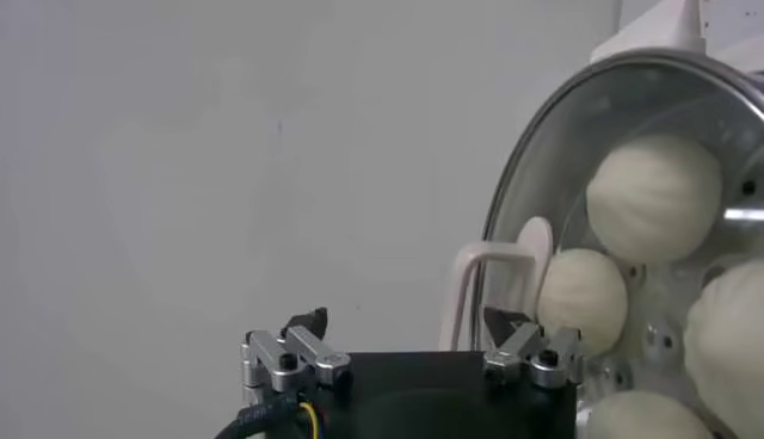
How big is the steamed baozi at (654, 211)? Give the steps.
True size ≈ 7.4 cm
Endpoints: (654, 135), (654, 261)
Size in the image = 261 − 135 = 126 px
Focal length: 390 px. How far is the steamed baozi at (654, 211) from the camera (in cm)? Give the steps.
Distance from the camera = focal length × true size ÷ size in the image = 390 × 7.4 ÷ 126 = 22.9 cm
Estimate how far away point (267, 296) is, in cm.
53.1
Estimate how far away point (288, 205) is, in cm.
52.7
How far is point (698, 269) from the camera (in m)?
0.220
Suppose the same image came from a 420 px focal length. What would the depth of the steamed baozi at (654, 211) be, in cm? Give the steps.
Distance from the camera = focal length × true size ÷ size in the image = 420 × 7.4 ÷ 126 = 24.7 cm
